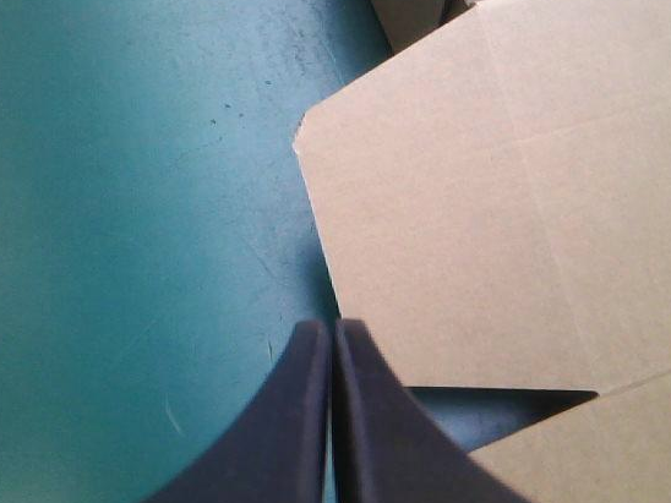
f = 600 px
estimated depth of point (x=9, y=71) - 0.332 m
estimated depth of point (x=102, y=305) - 0.287 m
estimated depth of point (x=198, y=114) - 0.326 m
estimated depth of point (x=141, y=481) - 0.263 m
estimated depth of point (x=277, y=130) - 0.325 m
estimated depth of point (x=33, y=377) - 0.274 m
